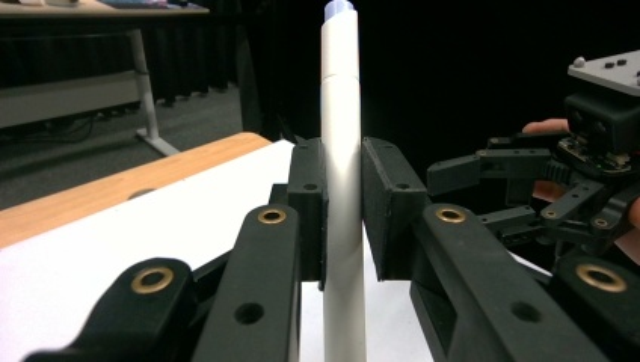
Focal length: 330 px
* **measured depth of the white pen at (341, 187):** 0.100 m.
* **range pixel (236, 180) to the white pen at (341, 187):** 0.391 m.
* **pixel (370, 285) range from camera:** 0.340 m.
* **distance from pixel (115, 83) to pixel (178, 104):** 0.716 m.
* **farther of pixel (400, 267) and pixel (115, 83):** Pixel (115, 83).
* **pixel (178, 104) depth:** 2.303 m.
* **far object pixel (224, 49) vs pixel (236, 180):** Pixel (224, 49).
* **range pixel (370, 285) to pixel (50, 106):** 1.716 m.
